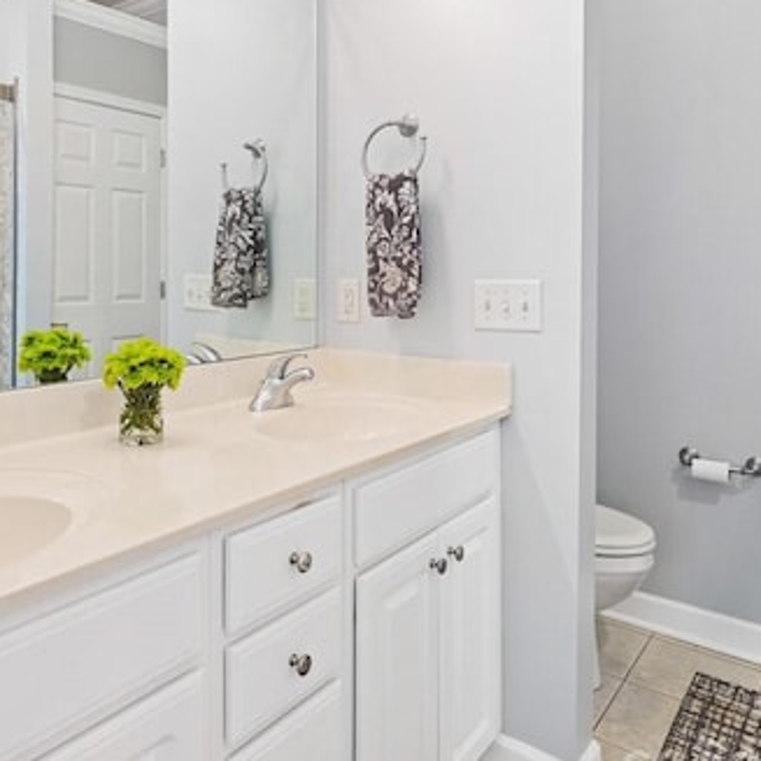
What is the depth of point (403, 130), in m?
1.783
